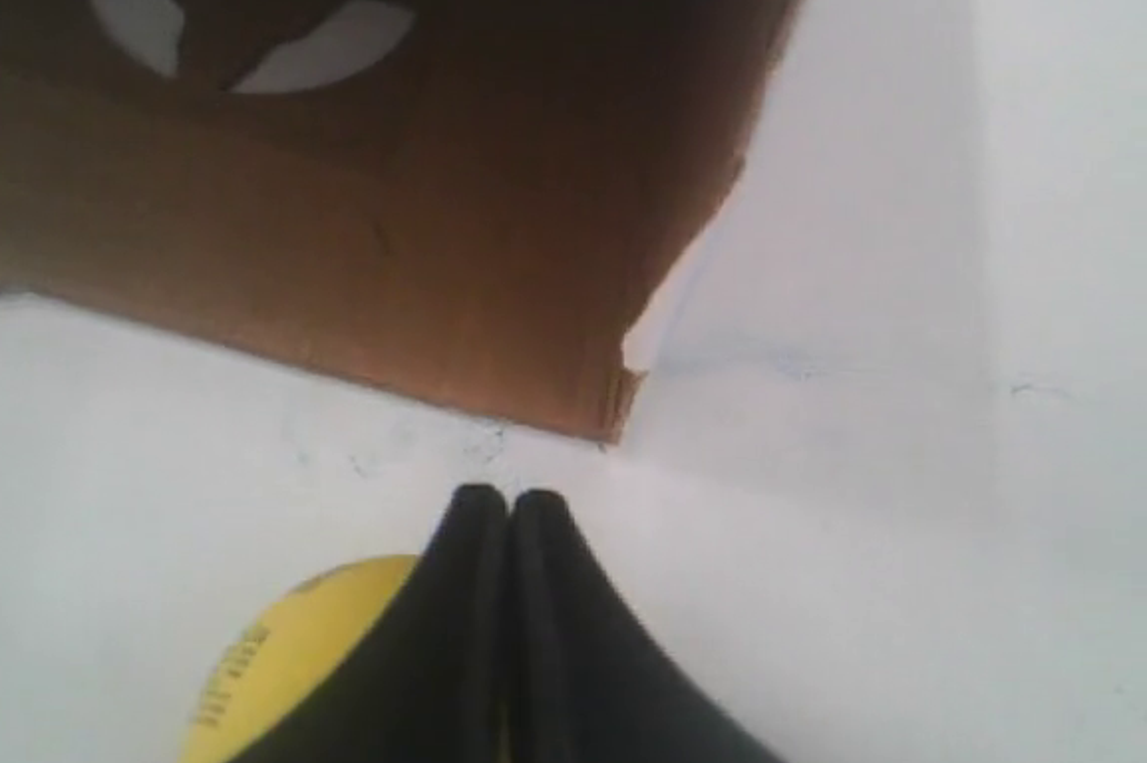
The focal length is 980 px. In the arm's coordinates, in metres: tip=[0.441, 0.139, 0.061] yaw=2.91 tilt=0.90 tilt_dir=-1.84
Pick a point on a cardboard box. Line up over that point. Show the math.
Cardboard box: pixel (398, 130)
Spot straight below the gripper: (476, 663)
Offset right in the picture ≈ -0.021 m
Offset up in the picture ≈ 0.116 m
Picture right, in the arm's axes = (cos(yaw), sin(yaw)) = (cos(2.91), sin(2.91)) = (-0.973, 0.230)
Picture up, in the arm's axes = (-sin(yaw), cos(yaw)) = (-0.230, -0.973)
Move = offset right × picture right + offset up × picture up = -0.021 × (-0.973, 0.230) + 0.116 × (-0.230, -0.973) = (-0.006, -0.118) m
New position = tip + move = (0.441, 0.139) + (-0.006, -0.118) = (0.435, 0.021) m
Length of the move = √((-0.006)² + (-0.118)²) = 0.118 m
Already lined up (within 0.02 m)? 0.118 ≥ 0.02, so no
